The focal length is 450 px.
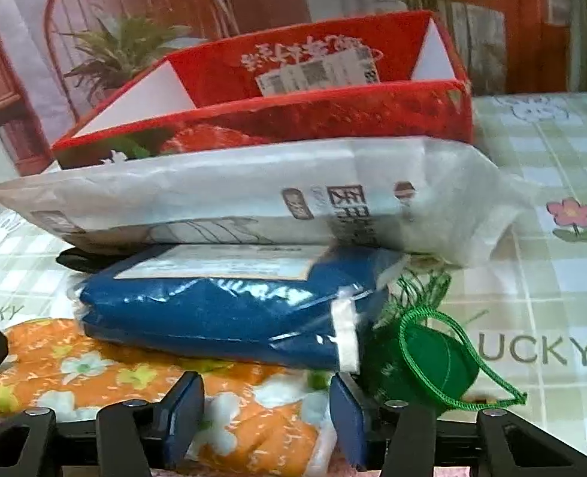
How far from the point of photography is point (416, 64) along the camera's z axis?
421 mm

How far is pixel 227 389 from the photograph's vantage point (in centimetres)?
14.5

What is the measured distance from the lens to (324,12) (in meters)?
0.588

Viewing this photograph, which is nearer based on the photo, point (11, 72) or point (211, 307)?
point (211, 307)

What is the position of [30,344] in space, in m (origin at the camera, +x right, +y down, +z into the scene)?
(-0.121, 0.047, 0.177)

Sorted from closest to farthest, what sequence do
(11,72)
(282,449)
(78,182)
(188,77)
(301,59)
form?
(282,449), (78,182), (301,59), (188,77), (11,72)

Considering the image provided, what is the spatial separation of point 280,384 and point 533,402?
0.147 m

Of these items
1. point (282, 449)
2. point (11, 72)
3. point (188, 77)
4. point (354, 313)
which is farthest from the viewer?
point (11, 72)

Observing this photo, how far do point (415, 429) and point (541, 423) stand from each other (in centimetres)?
16.0

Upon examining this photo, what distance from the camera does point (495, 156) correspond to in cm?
38.9

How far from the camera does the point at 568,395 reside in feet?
0.641

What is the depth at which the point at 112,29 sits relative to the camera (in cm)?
65.1

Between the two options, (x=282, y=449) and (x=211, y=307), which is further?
(x=211, y=307)

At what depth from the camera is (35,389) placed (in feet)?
0.487

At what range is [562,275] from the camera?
0.260m

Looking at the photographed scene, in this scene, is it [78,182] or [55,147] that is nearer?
[78,182]

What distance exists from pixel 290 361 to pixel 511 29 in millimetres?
582

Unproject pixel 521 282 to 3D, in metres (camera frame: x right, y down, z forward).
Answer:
(0.150, 0.026, 0.265)

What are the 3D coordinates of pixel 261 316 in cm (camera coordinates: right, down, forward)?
(-1.1, 2.6, 14.8)

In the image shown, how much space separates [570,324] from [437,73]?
0.203 m

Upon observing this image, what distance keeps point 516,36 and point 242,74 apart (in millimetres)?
380

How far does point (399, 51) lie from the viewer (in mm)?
418

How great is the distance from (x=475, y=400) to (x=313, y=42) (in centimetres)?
37.0
